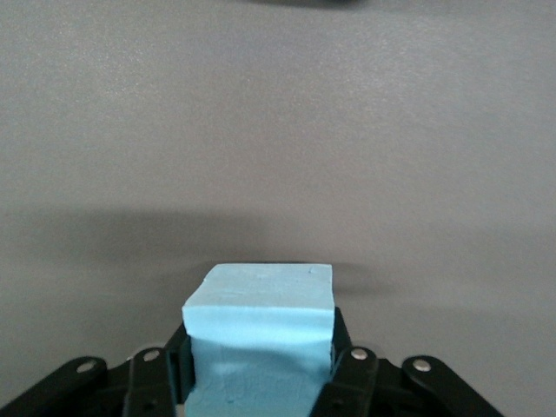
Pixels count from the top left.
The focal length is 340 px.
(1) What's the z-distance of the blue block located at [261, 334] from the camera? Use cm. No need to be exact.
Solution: 12 cm or so.
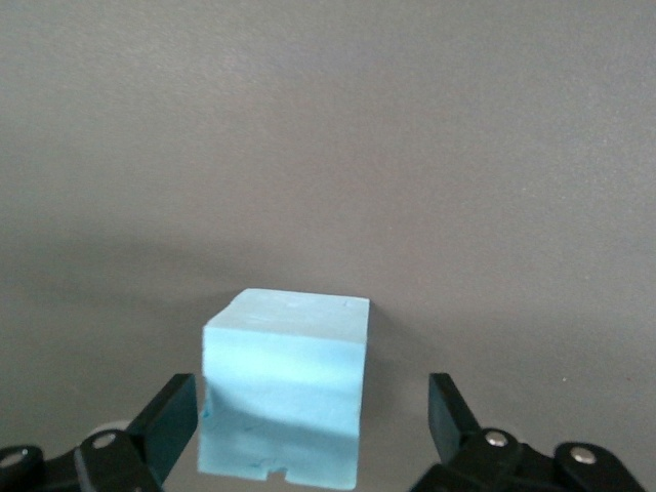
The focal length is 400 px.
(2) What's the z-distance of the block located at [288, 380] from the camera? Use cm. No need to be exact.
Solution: 14 cm or so.
